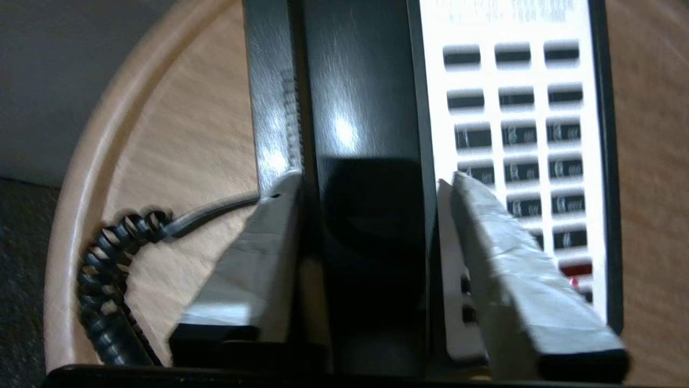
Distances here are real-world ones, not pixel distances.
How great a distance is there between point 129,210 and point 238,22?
0.10 m

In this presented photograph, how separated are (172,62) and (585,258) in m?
0.21

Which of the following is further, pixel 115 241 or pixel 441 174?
pixel 115 241

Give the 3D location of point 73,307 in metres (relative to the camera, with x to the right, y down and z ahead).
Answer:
(-0.122, 0.046, 0.150)

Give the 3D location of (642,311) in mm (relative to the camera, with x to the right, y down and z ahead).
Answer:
(161, 60, 194)

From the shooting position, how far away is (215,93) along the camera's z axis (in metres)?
0.17

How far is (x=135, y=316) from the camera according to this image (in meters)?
0.16

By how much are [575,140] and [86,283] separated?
0.22 meters

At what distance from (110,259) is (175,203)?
0.04 m

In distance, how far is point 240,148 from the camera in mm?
168

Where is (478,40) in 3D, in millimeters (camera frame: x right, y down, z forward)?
(53, -68, 146)

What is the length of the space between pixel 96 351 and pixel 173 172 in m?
0.09

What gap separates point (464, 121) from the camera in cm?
12.8

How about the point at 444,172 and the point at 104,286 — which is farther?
the point at 104,286

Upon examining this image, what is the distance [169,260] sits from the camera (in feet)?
0.53

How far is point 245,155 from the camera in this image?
0.552ft

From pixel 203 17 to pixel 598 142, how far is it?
193 millimetres

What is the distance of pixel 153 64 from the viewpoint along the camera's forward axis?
164 millimetres

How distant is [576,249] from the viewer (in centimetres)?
15.3

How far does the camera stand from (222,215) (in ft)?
0.54

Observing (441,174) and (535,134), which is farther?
(535,134)
